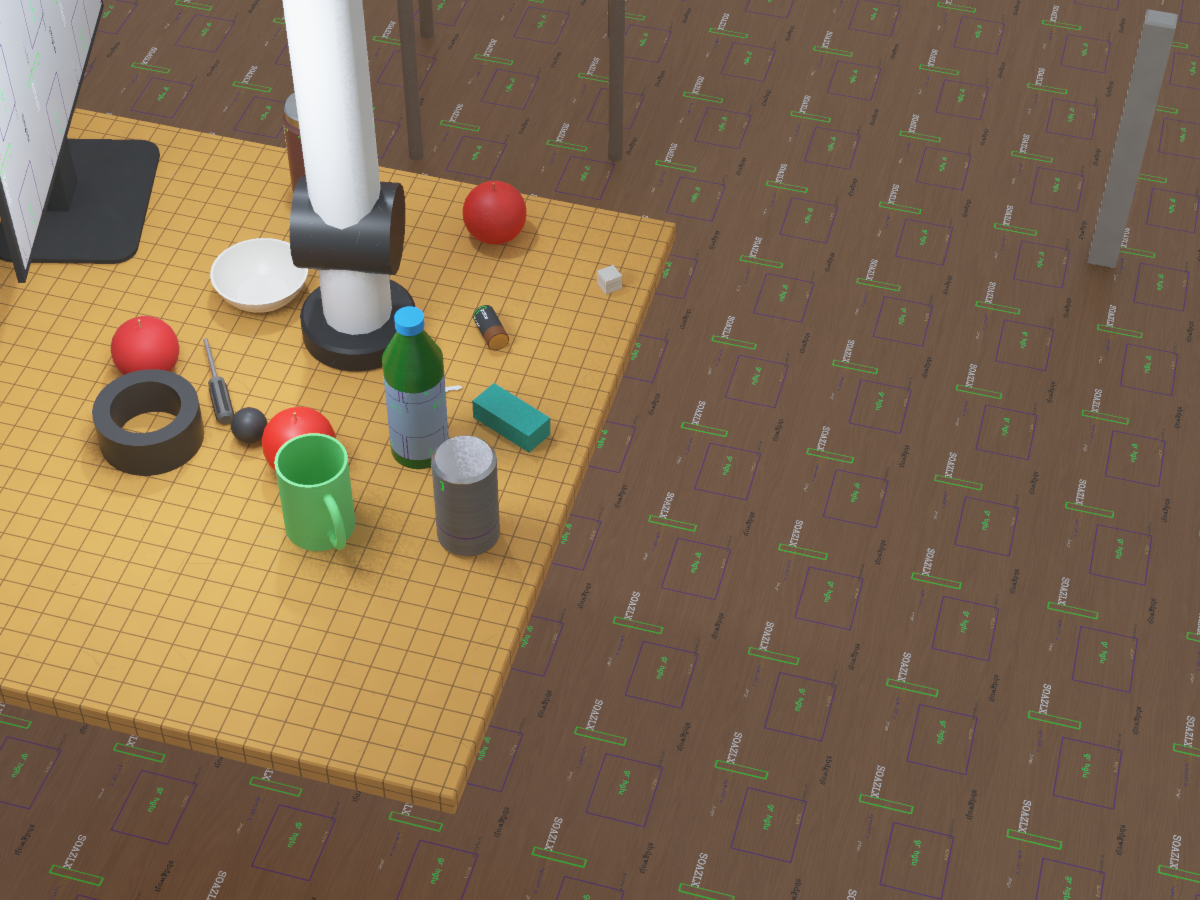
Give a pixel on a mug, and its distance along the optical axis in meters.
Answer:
[315, 492], 2.155 meters

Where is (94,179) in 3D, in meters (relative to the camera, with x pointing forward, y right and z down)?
(2.601, -0.617, -0.330)

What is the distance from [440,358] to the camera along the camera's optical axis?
2.21 m

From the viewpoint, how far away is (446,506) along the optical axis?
7.096 ft

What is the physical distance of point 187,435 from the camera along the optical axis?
2.28 meters

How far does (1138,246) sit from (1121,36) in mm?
636

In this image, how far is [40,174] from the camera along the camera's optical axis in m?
2.39

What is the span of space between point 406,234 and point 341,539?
20.61 inches

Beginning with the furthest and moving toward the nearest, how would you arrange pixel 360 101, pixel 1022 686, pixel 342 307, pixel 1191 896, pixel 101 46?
pixel 101 46, pixel 1022 686, pixel 1191 896, pixel 342 307, pixel 360 101

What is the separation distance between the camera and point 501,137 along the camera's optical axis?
4.11 metres

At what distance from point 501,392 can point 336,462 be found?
0.725ft

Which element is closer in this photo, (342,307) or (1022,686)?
(342,307)

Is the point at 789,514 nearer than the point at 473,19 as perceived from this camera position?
Yes

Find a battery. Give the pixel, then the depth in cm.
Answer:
(490, 327), 241.1 cm

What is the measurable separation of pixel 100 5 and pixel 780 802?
1456 millimetres

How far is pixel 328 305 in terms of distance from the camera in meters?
2.37

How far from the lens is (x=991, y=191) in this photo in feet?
13.16

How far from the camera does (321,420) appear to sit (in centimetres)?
226.0

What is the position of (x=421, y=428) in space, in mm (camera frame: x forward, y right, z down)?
(2253, -189, -23)
